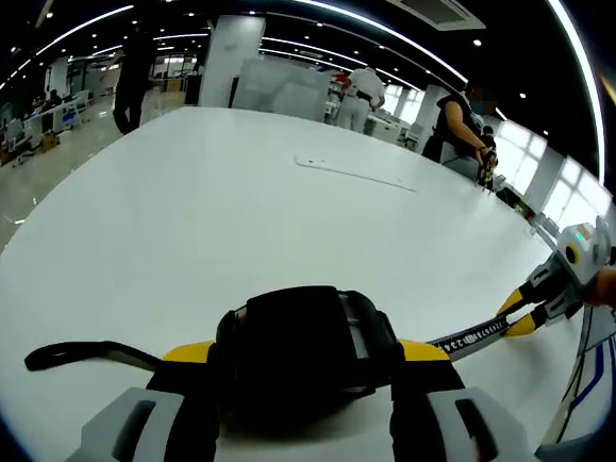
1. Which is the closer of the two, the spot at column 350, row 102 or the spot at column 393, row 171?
The spot at column 393, row 171 is in front.
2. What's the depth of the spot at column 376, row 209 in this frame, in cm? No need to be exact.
The spot at column 376, row 209 sits about 37 cm away.
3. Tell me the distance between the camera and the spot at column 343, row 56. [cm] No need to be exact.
It's roughly 505 cm from the lens.
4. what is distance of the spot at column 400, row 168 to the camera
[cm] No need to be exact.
The spot at column 400, row 168 sits about 68 cm away.
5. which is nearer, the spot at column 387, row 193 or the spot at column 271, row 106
The closer one is the spot at column 387, row 193.
